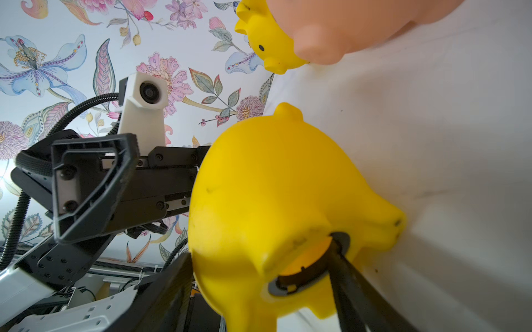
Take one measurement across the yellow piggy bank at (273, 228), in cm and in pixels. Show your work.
Actual span ≈ 8.7 cm
Opposite edges: (205, 157), (331, 288)
Apparent span = √((331 - 205)² + (288 - 157)²) = 182 px
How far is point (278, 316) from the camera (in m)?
0.087
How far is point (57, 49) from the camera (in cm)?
45.4
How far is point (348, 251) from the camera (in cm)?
9.1
